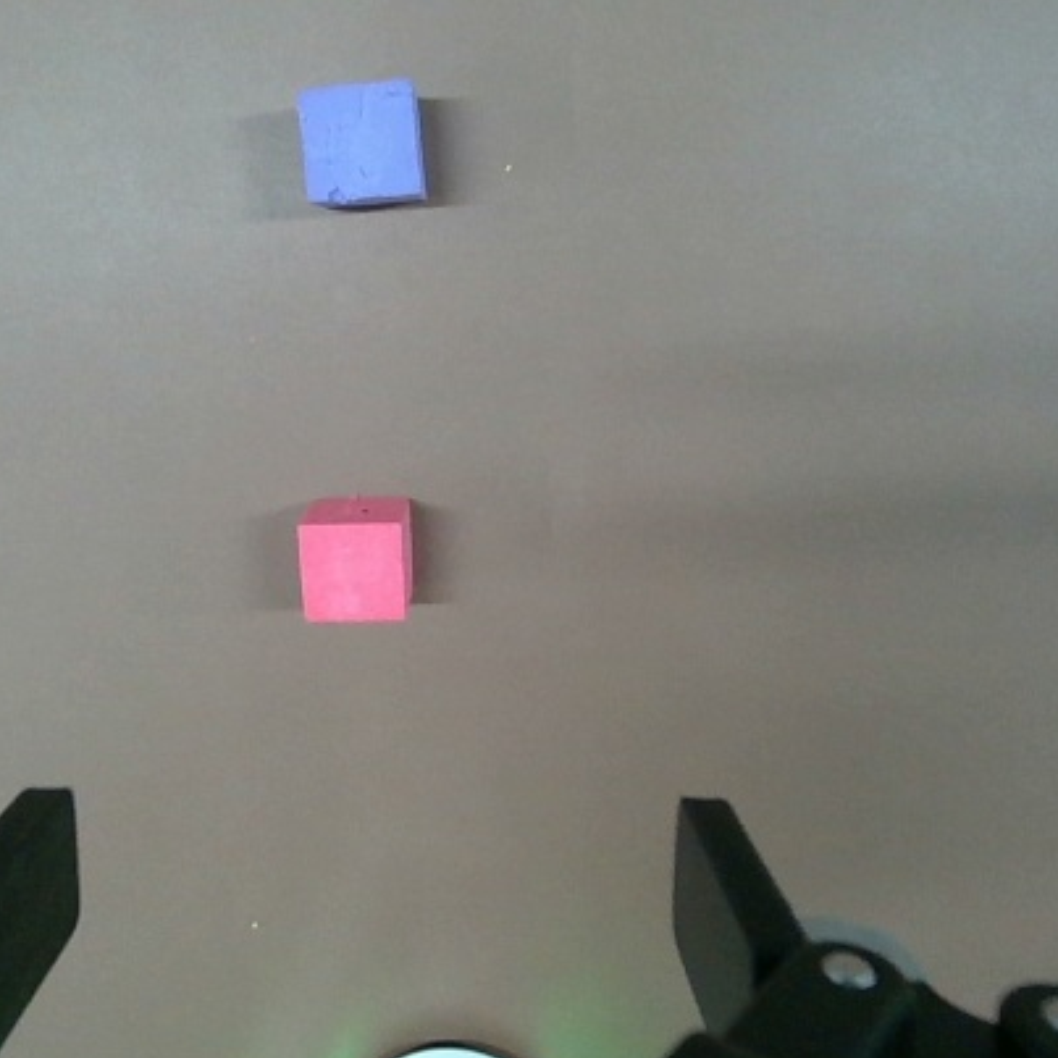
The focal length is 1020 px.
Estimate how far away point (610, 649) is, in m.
0.648
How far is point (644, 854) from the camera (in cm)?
67.7
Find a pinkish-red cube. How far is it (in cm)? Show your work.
Location: (355, 539)
Opposite edges: (354, 497), (354, 620)
Apparent size = 620 - 497 = 123 px
Real size ≈ 7.4 cm
Distance = focal length * real size / apparent size = 1020 * 7.4 / 123 = 61.4 cm
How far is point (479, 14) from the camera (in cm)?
57.5
